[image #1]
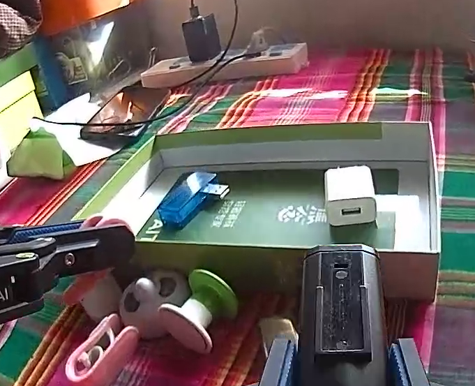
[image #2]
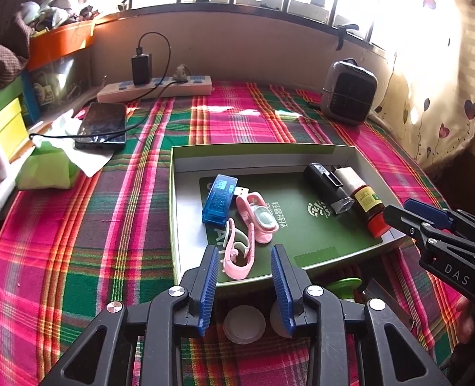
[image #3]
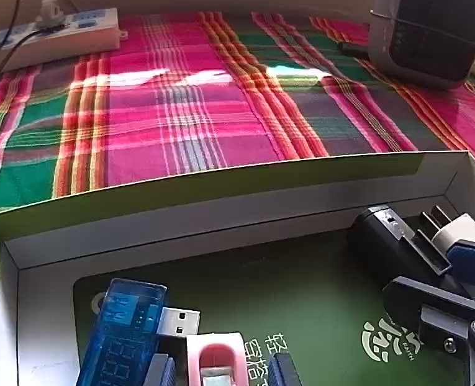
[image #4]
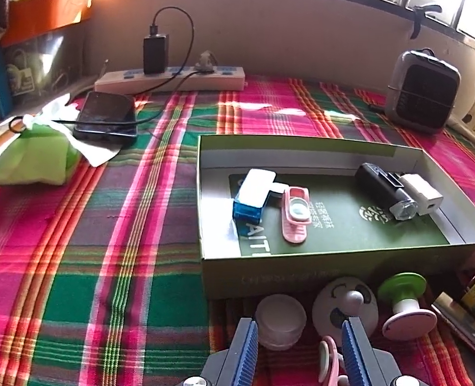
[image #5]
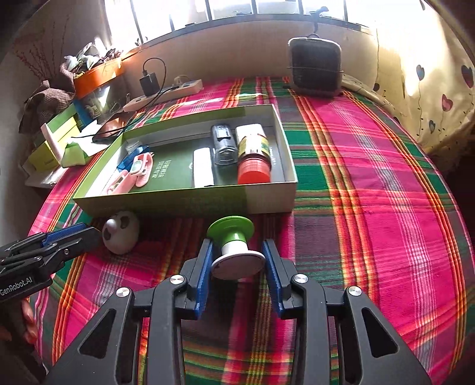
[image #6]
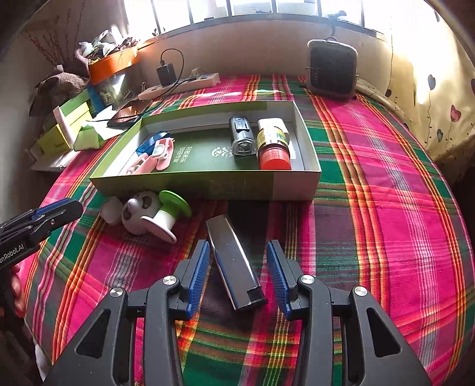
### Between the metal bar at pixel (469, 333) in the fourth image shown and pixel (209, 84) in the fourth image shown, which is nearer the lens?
metal bar at pixel (469, 333) in the fourth image shown

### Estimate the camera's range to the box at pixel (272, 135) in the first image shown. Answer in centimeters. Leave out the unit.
35

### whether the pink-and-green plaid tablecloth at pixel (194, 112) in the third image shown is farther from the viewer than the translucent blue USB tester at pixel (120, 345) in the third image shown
yes

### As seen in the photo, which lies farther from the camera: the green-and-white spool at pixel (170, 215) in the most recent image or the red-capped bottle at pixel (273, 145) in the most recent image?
red-capped bottle

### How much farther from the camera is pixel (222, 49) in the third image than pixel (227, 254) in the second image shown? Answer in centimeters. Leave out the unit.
20

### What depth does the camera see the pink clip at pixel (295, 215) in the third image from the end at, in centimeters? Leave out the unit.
20

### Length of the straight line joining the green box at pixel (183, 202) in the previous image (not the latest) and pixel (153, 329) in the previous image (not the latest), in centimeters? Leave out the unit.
11

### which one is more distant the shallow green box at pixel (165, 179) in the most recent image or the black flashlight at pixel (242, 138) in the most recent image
black flashlight

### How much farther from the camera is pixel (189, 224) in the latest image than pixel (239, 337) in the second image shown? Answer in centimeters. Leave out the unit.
5

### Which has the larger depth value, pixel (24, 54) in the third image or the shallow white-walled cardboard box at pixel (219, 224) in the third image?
pixel (24, 54) in the third image

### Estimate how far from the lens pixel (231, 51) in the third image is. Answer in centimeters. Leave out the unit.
34

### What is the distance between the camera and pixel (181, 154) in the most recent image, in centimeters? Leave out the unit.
22

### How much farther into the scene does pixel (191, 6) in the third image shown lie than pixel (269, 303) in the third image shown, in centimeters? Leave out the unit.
31

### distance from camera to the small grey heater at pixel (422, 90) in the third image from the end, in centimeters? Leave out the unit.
40

